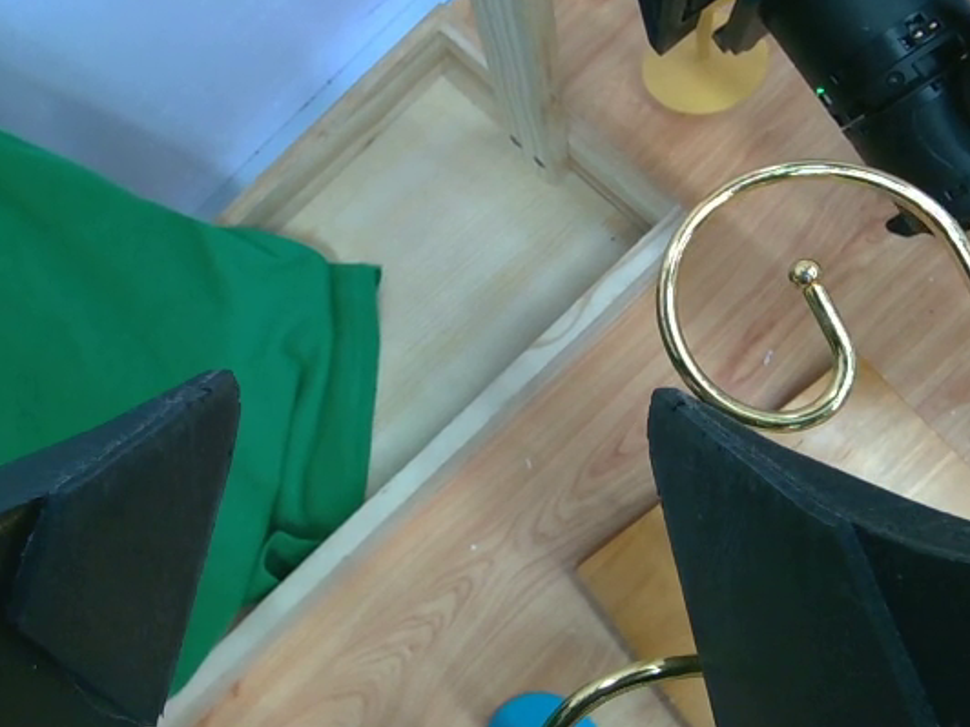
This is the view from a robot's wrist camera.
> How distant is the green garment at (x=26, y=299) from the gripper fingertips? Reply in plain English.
The gap is 260 mm.
